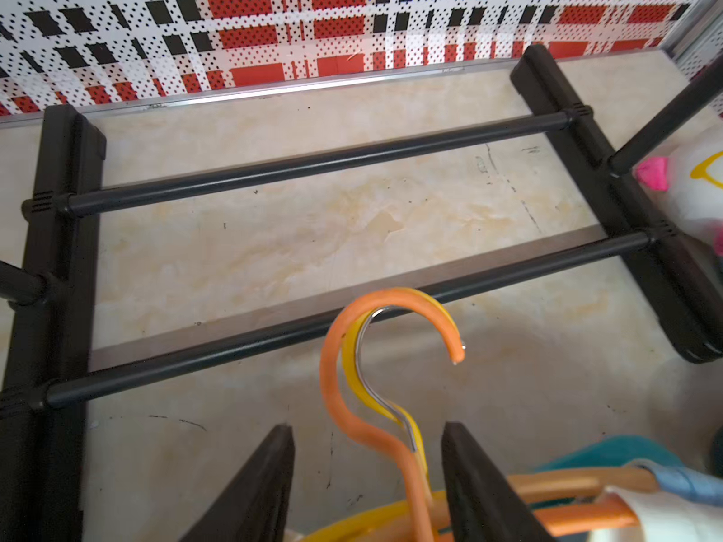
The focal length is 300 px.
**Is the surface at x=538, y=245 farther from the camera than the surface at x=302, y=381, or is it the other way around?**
surface at x=538, y=245

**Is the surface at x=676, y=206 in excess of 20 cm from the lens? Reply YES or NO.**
YES

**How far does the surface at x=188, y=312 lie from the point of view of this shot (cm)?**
28.2

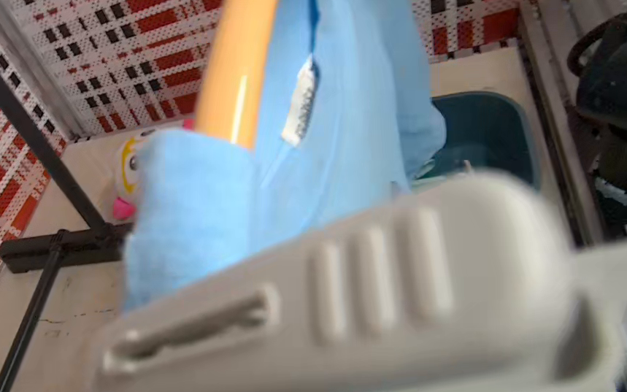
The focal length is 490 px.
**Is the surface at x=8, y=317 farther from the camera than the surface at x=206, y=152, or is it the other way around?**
surface at x=8, y=317

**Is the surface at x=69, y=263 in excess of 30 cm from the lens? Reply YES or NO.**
YES

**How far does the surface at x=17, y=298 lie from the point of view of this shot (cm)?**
61.3

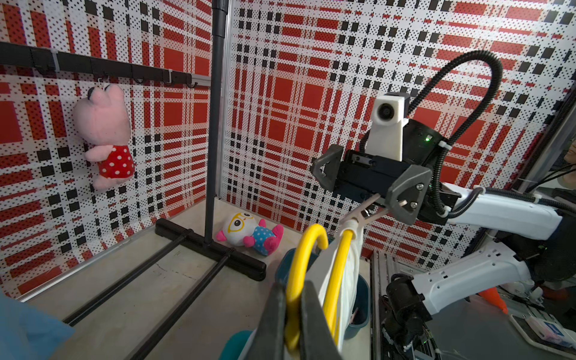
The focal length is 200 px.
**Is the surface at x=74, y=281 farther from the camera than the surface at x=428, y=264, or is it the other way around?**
surface at x=428, y=264

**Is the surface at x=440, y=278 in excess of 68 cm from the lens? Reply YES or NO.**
NO

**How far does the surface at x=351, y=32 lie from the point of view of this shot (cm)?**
61.8

